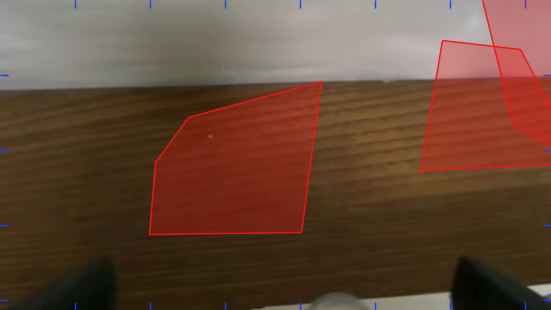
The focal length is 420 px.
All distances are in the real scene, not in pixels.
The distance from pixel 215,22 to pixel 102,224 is 123 mm.
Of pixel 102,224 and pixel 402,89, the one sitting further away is pixel 402,89.
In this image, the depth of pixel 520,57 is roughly 264 mm.
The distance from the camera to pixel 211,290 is 213 mm.
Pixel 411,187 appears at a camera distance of 240 mm.
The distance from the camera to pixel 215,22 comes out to 220 mm.
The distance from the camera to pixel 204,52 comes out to 242 mm.
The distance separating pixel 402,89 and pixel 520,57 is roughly 79 mm.
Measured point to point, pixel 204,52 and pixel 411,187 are 143 mm apart.
